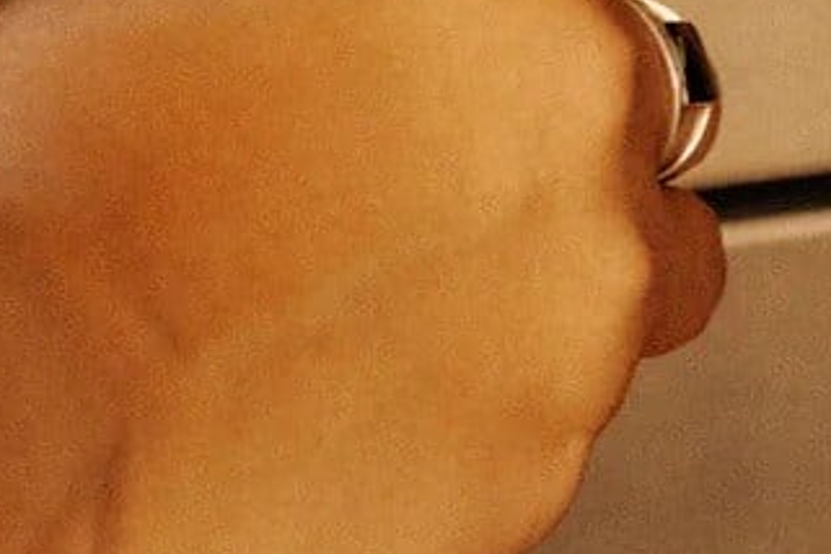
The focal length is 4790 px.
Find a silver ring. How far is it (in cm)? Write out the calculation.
Location: (682, 86)
Edge pixels: (658, 1), (692, 169)
Size in pixels = √((692 - 658)² + (169 - 1)²) = 171 px
Actual size ≈ 1.7 cm
Depth = focal length · actual size / size in pixels = 4790 · 1.7 / 171 = 47.6 cm
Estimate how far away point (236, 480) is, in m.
0.44
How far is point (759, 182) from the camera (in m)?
0.55
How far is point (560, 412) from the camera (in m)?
0.47
